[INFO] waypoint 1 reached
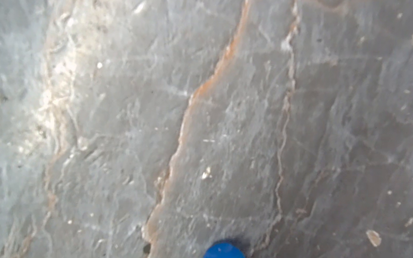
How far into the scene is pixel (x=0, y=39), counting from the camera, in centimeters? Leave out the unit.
8.4
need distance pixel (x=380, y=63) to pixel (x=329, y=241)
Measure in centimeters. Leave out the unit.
5.4
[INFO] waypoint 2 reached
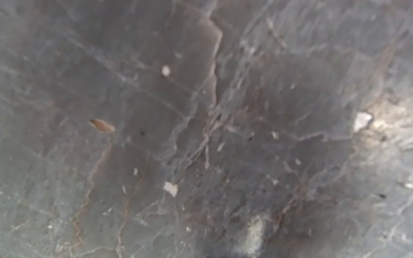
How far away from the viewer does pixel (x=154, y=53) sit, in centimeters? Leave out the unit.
7.1
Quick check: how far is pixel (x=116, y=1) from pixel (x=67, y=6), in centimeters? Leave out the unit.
1.2
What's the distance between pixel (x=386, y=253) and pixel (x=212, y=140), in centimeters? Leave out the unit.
5.7
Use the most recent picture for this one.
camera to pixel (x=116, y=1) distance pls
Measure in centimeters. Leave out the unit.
6.9
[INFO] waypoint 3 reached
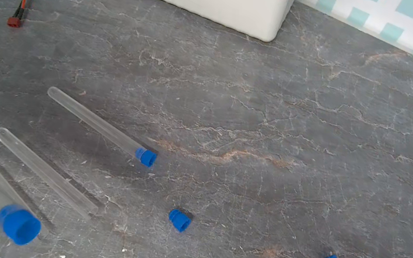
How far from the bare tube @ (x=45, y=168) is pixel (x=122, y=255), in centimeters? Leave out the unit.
12.8
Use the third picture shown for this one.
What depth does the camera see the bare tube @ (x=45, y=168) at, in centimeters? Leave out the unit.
33.1
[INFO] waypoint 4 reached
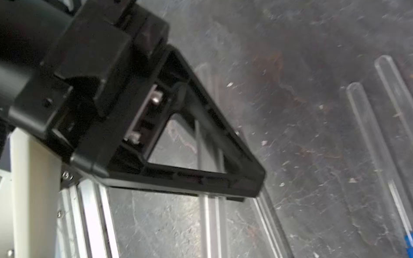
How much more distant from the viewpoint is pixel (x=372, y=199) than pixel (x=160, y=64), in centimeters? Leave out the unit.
12.2
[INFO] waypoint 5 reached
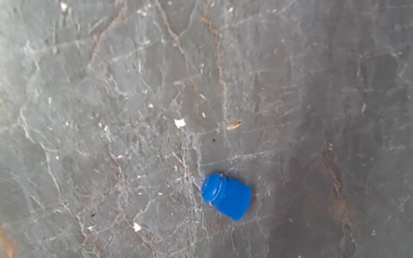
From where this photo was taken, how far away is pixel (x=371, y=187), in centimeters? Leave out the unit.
16.1
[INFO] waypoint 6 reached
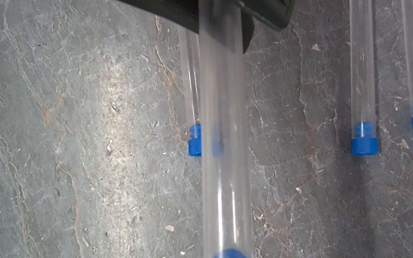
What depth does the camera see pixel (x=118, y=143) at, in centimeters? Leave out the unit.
22.8
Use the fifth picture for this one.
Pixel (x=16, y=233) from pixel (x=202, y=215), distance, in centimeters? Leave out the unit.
8.4
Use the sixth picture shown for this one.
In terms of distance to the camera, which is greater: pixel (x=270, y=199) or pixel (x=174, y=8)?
pixel (x=270, y=199)
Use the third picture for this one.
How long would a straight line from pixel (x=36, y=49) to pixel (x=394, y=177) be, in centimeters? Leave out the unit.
49.5
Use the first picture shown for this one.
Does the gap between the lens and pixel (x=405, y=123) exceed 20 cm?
no
